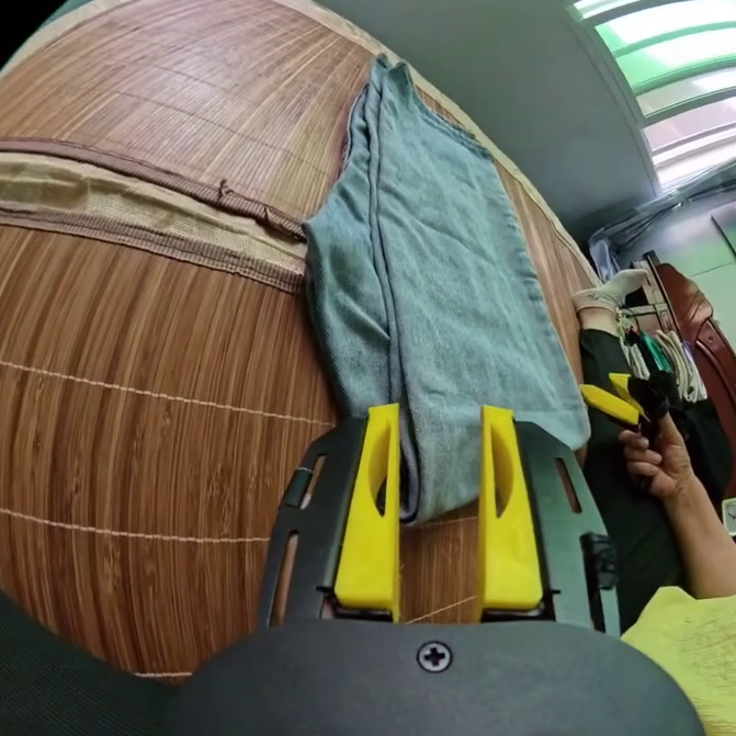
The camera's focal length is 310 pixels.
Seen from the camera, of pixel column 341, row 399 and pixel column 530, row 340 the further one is pixel column 530, row 340.
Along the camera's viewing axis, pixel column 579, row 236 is 157.5 cm out.
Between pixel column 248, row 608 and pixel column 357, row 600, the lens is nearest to pixel column 357, row 600.
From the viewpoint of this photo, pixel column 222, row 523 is 13.3 cm away.
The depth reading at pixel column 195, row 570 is 11.7 cm.
